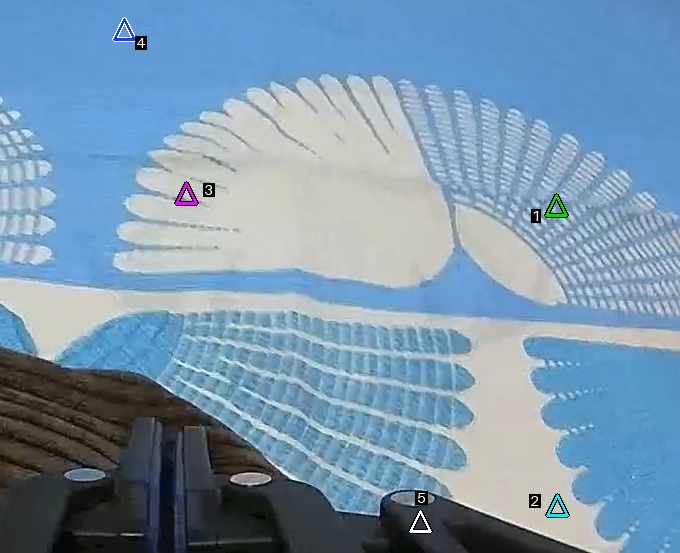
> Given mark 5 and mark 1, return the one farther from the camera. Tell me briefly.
Mark 1 sits farther back.
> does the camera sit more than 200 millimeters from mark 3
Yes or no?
Yes.
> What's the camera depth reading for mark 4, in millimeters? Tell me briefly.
Maybe 371 millimeters.
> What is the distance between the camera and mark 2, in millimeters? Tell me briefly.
Around 216 millimeters.
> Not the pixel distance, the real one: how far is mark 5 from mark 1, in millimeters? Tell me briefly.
258 millimeters
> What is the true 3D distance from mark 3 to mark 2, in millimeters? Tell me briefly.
Around 180 millimeters.
